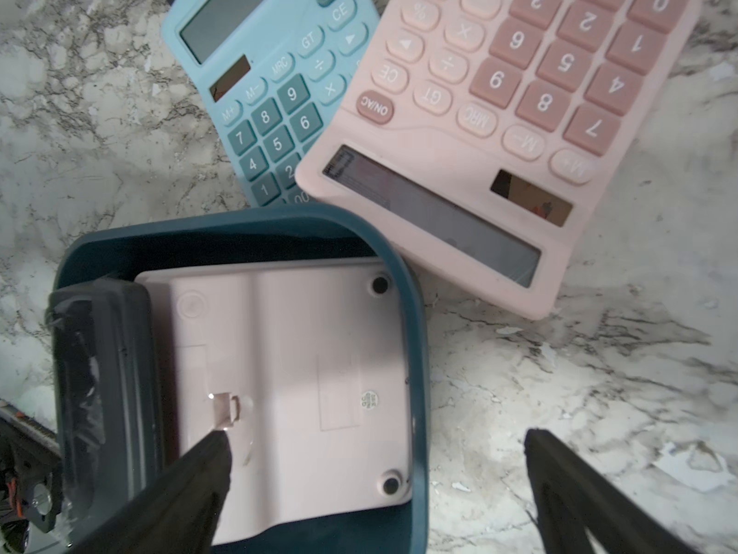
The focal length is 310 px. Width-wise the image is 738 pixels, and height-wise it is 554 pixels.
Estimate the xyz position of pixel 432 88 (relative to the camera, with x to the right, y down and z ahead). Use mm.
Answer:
(27, -76, 134)

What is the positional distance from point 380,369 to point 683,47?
0.188m

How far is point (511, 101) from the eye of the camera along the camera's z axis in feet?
0.430

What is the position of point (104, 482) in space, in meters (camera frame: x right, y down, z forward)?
(-0.108, 0.078, 0.127)

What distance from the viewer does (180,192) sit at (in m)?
0.248

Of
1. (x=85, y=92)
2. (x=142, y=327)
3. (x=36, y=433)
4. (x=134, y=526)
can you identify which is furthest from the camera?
(x=36, y=433)

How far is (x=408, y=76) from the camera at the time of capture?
13.7 cm

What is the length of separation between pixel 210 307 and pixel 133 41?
10.63 inches

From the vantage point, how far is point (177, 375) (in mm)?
135

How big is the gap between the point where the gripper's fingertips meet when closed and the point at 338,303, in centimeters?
6.9

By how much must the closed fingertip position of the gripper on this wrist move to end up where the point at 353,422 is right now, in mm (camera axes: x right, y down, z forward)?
(-9, 16, 56)

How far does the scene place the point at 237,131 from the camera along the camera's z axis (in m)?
0.184

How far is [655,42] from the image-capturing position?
0.122m

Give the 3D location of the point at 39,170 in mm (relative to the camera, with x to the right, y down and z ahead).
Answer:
(-345, -104, 324)

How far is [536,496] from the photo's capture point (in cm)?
9.3

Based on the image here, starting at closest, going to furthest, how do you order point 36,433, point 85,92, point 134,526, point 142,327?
point 134,526 → point 142,327 → point 85,92 → point 36,433

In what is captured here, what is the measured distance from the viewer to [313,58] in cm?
16.7

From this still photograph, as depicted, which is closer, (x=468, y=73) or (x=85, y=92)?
(x=468, y=73)

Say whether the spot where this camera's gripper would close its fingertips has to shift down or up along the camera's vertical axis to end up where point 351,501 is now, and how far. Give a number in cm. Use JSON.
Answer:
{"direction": "down", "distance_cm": 5.2}

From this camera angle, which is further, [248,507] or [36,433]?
[36,433]

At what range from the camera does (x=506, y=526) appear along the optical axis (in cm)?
16.4

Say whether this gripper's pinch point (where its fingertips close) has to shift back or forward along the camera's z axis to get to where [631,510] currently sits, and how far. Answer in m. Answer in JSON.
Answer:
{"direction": "back", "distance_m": 0.030}

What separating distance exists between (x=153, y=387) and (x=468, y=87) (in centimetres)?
17.7

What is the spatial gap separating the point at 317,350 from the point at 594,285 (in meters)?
0.134

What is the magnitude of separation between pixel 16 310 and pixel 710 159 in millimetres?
593

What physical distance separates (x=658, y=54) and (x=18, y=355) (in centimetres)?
58.9
